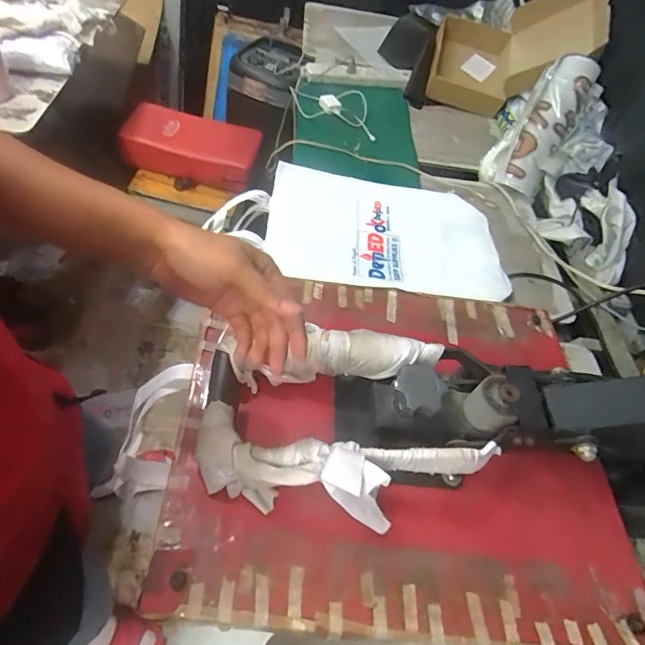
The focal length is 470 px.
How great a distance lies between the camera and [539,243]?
3.289 feet

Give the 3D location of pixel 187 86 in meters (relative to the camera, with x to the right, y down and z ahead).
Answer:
(-0.552, -0.963, 1.812)

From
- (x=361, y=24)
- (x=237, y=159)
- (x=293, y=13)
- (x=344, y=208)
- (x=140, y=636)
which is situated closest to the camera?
(x=344, y=208)

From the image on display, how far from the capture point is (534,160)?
1.076 meters

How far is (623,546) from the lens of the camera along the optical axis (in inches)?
19.25

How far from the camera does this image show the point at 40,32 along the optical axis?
38.77 inches

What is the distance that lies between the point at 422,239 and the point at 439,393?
0.557 metres

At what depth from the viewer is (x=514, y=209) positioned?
1080 millimetres

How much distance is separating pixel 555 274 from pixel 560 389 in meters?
0.536

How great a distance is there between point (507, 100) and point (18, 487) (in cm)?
133.9

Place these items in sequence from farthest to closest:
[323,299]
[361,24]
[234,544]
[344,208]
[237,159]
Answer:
1. [361,24]
2. [237,159]
3. [344,208]
4. [323,299]
5. [234,544]

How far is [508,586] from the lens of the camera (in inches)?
17.94

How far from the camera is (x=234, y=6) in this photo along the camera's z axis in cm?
170.6

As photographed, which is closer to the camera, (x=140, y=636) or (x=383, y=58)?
(x=140, y=636)

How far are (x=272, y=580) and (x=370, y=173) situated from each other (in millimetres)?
890

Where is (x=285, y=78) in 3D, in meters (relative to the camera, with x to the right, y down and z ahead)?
(-0.113, -0.736, 1.363)

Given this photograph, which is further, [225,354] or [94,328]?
[94,328]

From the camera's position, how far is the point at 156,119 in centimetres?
131.4

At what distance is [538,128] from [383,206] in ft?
1.430

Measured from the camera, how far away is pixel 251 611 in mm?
405

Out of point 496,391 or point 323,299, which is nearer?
point 496,391

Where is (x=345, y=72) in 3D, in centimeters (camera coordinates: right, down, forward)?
(6.1, -69.3, 126.7)

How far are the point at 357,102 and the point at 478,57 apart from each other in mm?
490
